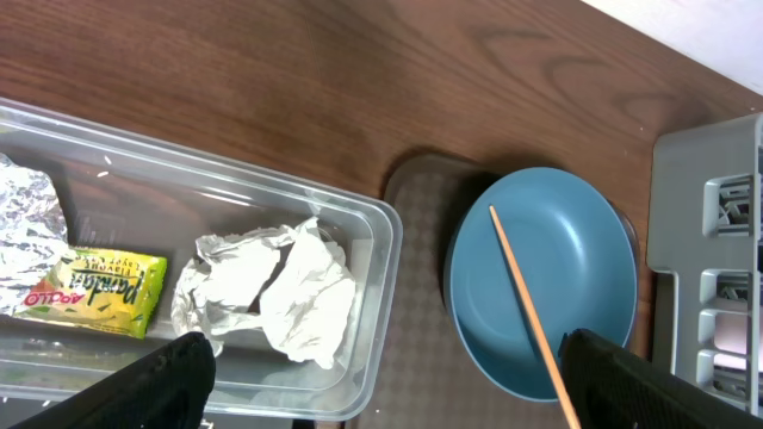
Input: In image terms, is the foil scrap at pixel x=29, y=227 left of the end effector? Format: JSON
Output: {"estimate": true}
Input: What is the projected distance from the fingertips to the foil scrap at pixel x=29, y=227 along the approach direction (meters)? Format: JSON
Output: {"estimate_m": 0.147}
